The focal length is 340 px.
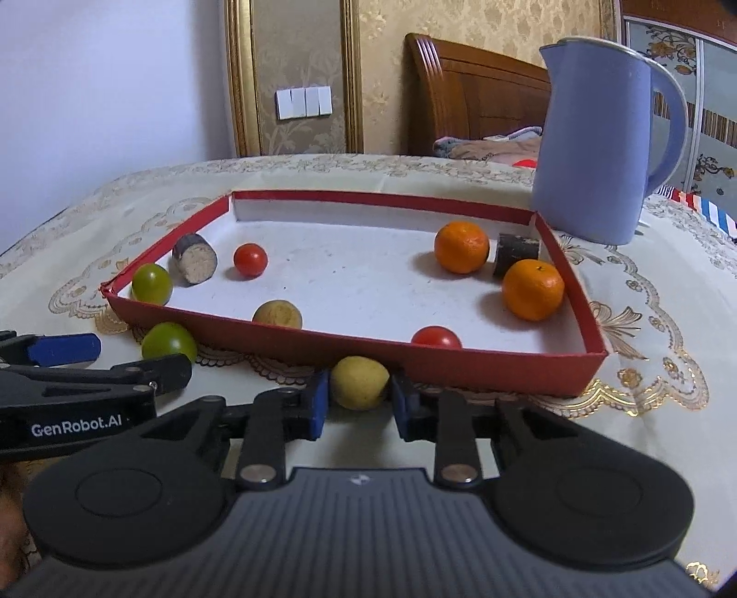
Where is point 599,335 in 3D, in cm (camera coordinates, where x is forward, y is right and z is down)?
(14.9, 12.8, 2.3)

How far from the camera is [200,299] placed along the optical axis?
0.239 metres

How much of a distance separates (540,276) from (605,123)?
22.6 cm

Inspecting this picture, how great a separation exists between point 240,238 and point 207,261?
7.1cm

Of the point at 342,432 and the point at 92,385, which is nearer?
the point at 92,385

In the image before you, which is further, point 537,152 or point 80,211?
point 537,152

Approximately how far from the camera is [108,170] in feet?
2.414

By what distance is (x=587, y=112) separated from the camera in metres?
0.264

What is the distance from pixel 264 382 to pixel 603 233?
0.366 metres

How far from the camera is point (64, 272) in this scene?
11.42 inches

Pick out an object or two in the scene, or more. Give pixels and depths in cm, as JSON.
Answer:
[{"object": "brownish fruit", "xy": [277, 315], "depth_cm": 18.4}, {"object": "small yellow fruit", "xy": [359, 382], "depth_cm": 13.6}, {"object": "red tray", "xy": [484, 364], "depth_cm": 15.1}, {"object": "tall blue kettle", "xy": [599, 138], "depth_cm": 26.7}, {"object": "green tomato", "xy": [168, 341], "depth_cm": 16.7}]

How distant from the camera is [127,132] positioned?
28.37 inches

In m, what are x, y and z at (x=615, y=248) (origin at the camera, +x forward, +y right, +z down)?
(0.302, 0.286, -0.048)

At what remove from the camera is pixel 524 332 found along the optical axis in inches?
7.86

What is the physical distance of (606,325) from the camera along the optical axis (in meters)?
0.199

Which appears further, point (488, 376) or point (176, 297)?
point (176, 297)

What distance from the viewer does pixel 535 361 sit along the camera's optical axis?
0.144 metres

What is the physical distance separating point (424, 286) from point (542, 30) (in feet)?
6.516
